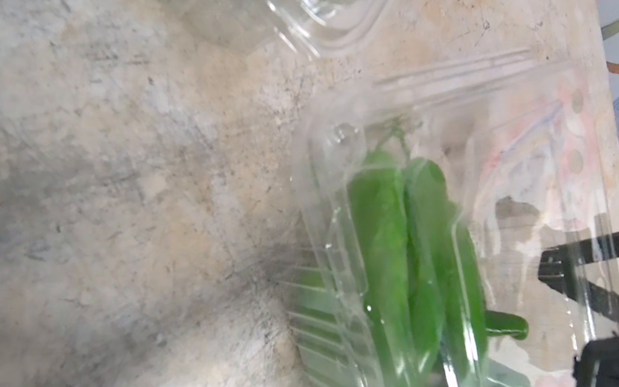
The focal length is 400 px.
- Report the depth difference of point column 472, row 27 with respect to point column 189, row 142.
- roughly 109 mm
- What distance is point column 181, row 263 from the camera at?
- roughly 127 mm
- Please report the distance between the lens and point column 244, row 199.
- roughly 142 mm
- Determine the distance from point column 181, row 263 to point column 472, row 27.
- roughly 209 mm
- how far point column 244, row 199 from point column 16, row 38
- roughly 73 mm
- So how far away from us is point column 16, row 38 in this picture?
- roughly 110 mm
